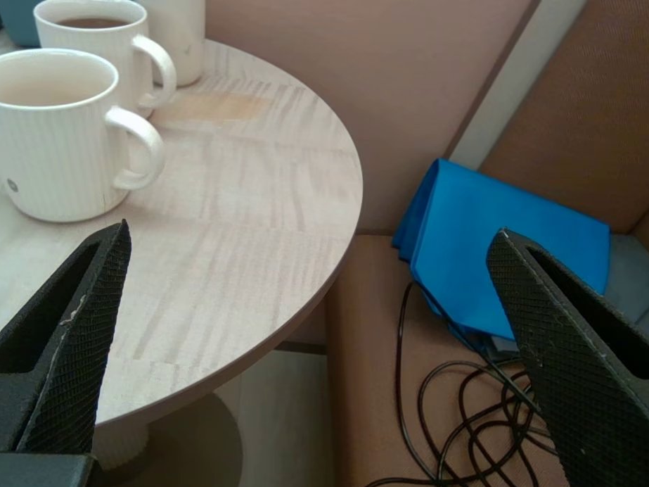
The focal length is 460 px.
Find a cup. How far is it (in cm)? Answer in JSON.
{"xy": [58, 124], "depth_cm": 26.4}
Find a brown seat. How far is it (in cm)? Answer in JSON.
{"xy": [374, 276], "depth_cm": 73.1}
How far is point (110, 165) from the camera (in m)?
0.305
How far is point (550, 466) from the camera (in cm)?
51.5
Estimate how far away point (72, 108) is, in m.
0.264
